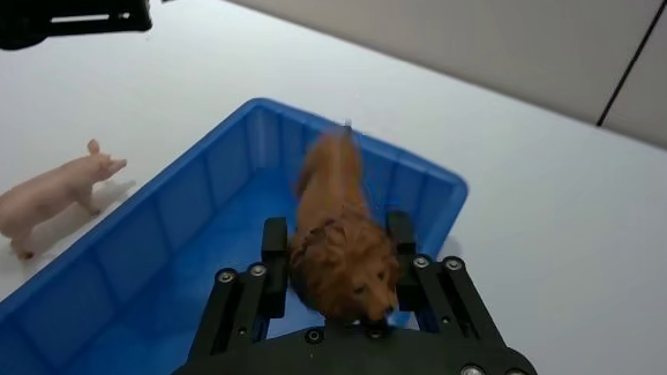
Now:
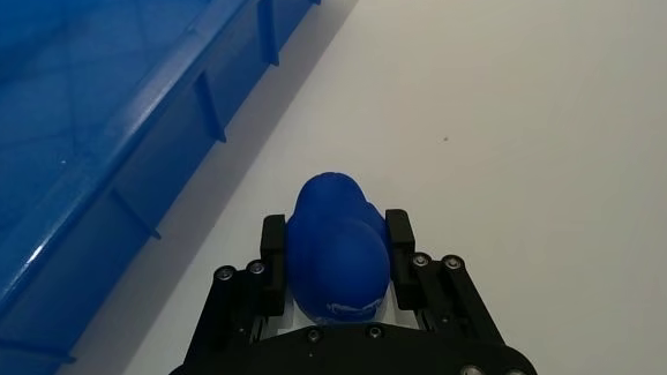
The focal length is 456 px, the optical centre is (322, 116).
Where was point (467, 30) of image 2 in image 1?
[545, 291]
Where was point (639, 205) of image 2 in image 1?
out of view
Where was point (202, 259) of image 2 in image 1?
out of view
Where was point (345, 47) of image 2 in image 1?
hidden
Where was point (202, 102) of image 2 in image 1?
hidden
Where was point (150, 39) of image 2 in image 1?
hidden
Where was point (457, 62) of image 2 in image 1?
[541, 320]
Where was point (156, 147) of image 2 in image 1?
out of view
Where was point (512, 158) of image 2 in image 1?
out of view
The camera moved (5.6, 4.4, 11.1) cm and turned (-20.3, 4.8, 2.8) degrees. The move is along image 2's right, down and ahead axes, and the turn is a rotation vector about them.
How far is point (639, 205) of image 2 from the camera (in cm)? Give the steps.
Same point in image 1: out of view, so can't triangulate
Depth by eye: about 20.2 cm
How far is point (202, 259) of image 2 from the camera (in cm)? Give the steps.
Same point in image 1: out of view, so can't triangulate
Depth by eye: about 17.6 cm
